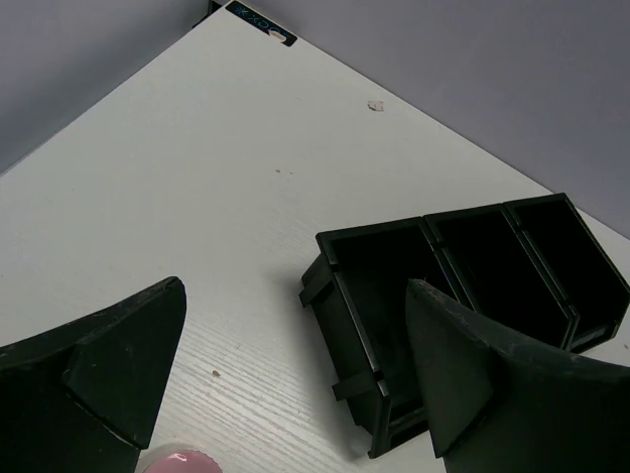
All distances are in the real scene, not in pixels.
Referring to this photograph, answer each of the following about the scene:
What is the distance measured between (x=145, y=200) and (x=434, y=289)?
32.9cm

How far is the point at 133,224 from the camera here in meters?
0.364

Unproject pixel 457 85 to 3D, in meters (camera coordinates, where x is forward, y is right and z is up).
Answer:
(0.577, 0.206, 0.219)

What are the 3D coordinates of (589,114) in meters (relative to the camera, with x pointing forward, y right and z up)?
(0.540, 0.372, 0.165)

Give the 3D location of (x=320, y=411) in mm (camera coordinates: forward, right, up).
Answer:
(339, 4, -152)

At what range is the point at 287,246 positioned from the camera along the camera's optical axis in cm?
41.3

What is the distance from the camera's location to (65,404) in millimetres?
76

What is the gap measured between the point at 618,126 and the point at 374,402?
0.517 meters

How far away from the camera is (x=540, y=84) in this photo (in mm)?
536

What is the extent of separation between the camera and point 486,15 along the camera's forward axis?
1.647 feet

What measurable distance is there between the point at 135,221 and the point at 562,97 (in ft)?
1.833

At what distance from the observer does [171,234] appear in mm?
373

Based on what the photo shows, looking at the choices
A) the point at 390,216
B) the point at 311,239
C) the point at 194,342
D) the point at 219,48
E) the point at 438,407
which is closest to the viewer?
the point at 438,407

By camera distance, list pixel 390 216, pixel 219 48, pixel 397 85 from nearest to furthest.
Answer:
pixel 390 216 → pixel 219 48 → pixel 397 85

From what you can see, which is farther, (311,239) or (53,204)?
(311,239)

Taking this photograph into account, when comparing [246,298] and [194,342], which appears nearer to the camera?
[194,342]

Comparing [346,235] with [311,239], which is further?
[311,239]

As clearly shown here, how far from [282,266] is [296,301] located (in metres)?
0.038

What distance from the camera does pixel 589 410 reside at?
0.169 ft

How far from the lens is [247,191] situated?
1.410 ft

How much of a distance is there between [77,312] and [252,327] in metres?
0.143

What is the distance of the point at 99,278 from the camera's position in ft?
1.079

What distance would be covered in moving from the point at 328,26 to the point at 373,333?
449 mm
